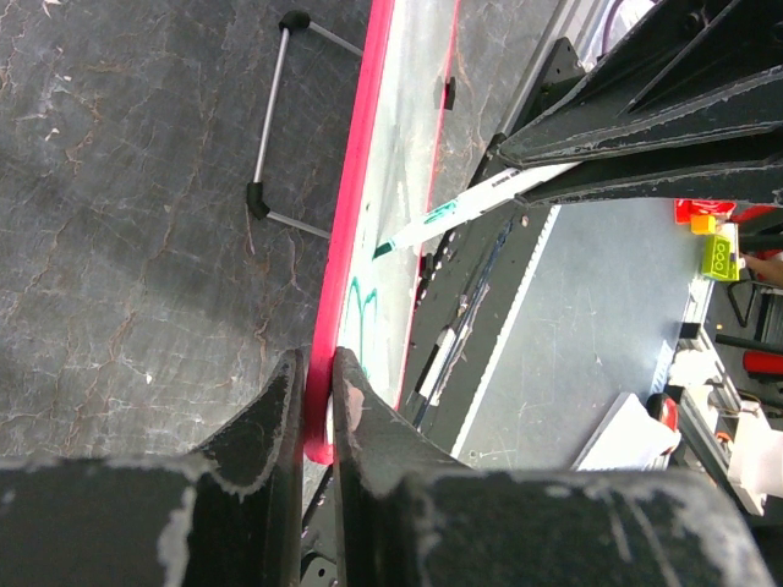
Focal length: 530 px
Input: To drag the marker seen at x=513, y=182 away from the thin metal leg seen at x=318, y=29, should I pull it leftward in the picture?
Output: no
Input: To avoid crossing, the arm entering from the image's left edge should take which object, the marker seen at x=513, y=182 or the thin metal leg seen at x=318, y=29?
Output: the thin metal leg
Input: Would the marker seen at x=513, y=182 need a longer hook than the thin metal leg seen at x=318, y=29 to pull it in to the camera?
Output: no
